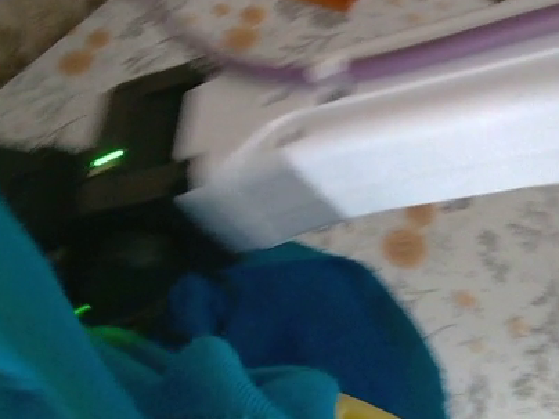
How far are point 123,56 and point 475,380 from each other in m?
0.48

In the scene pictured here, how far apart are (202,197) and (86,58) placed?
477 mm

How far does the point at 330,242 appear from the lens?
0.48 meters

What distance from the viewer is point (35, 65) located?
59.9 centimetres

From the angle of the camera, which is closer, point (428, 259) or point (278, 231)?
point (278, 231)

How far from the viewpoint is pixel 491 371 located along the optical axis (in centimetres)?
41.1

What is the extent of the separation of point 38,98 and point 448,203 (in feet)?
1.41

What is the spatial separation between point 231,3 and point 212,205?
1.658 feet

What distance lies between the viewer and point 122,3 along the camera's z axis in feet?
2.12

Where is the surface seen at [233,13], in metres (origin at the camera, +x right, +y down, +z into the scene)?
(-0.053, -0.227, 0.631)

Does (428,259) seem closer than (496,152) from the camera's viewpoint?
No

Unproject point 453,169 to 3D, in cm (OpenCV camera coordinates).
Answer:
(5.7, -1.3, 17.5)

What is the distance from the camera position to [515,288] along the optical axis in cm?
44.6

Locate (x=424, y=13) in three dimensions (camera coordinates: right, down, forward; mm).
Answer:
(168, -227, 621)

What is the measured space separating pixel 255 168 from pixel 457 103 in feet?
0.22

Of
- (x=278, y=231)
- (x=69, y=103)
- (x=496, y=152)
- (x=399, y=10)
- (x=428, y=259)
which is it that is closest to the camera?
(x=496, y=152)

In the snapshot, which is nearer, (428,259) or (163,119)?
(163,119)

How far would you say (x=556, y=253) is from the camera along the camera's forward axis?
46.0cm

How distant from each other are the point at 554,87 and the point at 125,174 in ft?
0.48

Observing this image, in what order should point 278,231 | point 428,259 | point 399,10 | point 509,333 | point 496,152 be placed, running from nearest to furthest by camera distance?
point 496,152 → point 278,231 → point 509,333 → point 428,259 → point 399,10

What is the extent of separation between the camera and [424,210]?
48.8 centimetres

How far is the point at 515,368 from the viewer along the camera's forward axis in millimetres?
411

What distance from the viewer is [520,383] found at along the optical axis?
40.5cm
